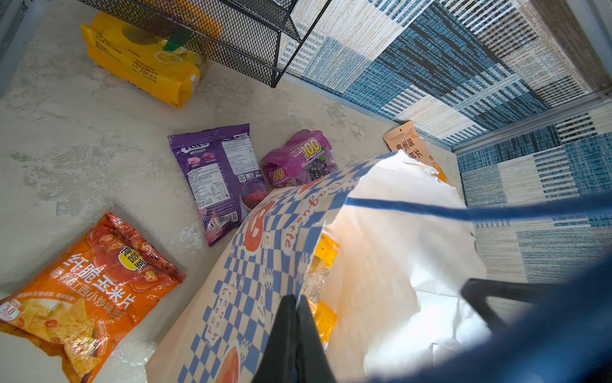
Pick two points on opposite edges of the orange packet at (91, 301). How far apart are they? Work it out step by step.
True span ≈ 11.4 cm
Opposite edges: (51, 264), (127, 334)
Span in the image = √((127 - 51)² + (334 - 264)²) = 103 px
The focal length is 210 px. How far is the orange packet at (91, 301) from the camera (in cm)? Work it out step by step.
Distance from the camera = focal length × true span / span in the image = 210 × 11.4 / 103 = 23.2 cm
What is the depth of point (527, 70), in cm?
51.3
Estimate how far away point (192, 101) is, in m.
0.387
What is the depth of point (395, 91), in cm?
58.9
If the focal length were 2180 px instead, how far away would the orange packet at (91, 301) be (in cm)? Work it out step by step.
Distance from the camera = focal length × true span / span in the image = 2180 × 11.4 / 103 = 241.3 cm
